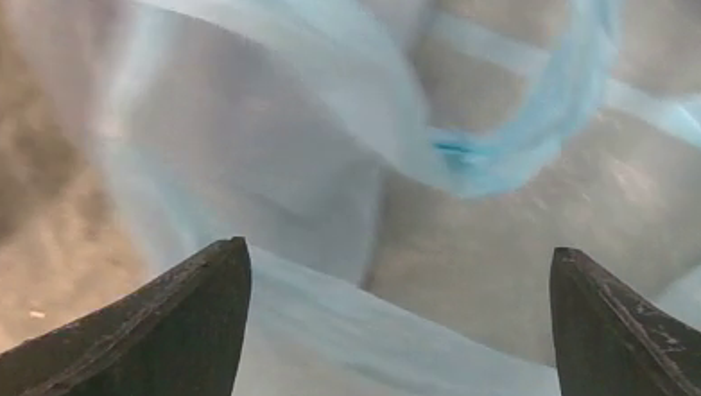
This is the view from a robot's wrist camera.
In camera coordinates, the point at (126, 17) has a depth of 10.6 inches.
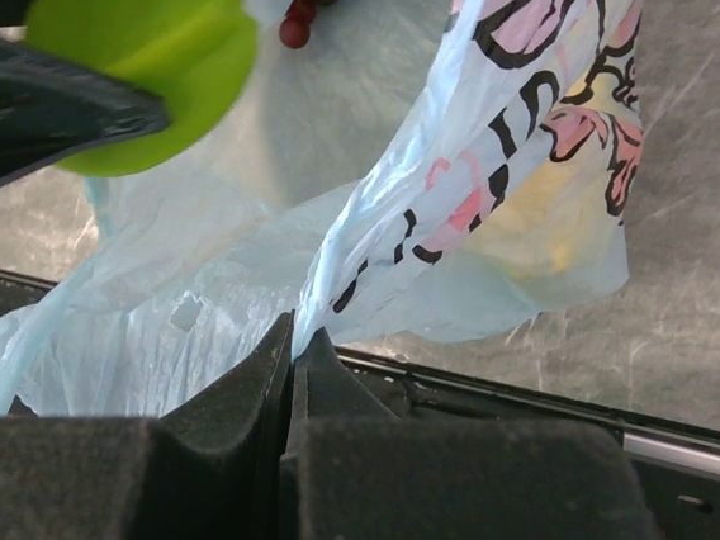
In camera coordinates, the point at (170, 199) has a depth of 15.6 inches.
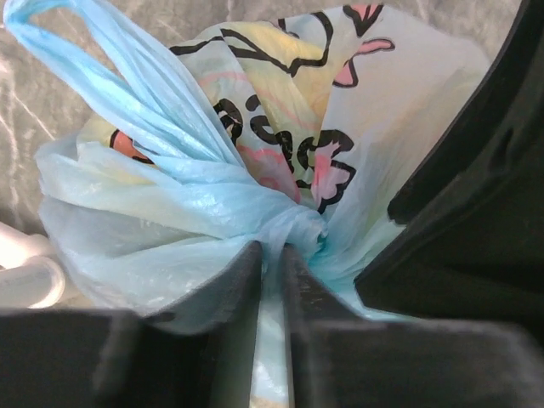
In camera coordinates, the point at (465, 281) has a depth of 3.8 inches.
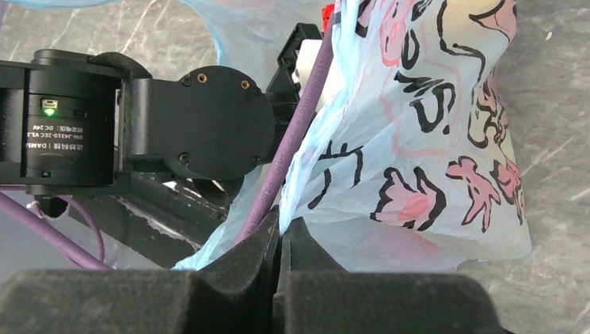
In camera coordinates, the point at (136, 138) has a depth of 6.0 inches.
